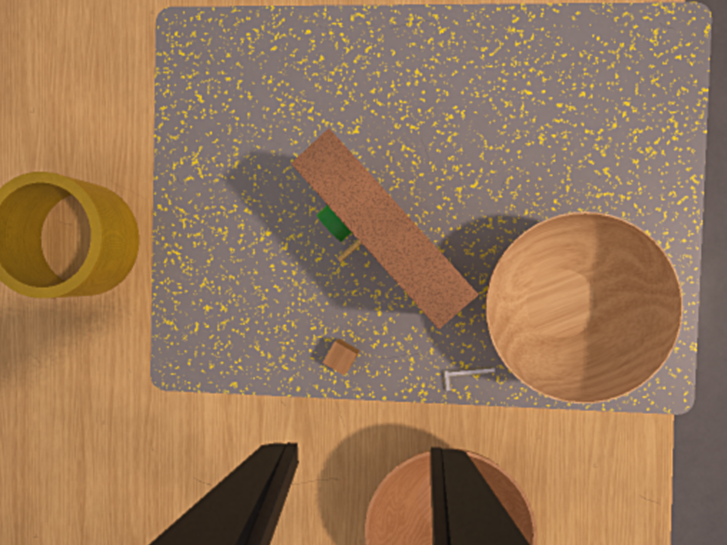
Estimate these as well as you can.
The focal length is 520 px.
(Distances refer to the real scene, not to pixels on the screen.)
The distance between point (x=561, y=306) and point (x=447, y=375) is 101 mm.
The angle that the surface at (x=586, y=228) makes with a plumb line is 25°.
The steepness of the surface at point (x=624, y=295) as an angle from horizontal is 46°.
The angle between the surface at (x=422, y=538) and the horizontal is 52°.
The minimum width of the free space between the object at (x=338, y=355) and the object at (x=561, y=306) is 102 mm.
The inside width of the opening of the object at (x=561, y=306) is 122 mm.
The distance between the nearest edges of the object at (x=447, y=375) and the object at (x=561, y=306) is 30 mm.
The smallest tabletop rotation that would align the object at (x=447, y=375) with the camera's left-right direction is 6°.
